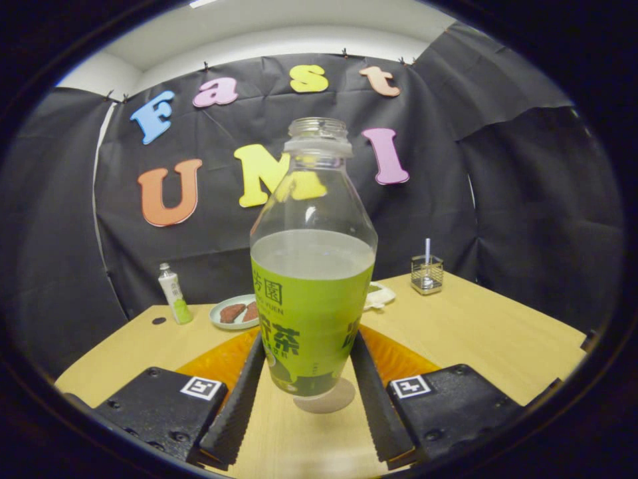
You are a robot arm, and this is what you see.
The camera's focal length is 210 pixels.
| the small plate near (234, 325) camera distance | 44 centimeters. |
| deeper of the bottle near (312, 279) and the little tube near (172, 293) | The little tube. |
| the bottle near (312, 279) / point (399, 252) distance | 80 centimeters. |
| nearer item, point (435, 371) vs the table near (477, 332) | Point (435, 371). |
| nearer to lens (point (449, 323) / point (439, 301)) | Point (449, 323). |
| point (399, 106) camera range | 77 centimeters. |
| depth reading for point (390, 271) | 81 centimeters. |
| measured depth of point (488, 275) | 80 centimeters. |
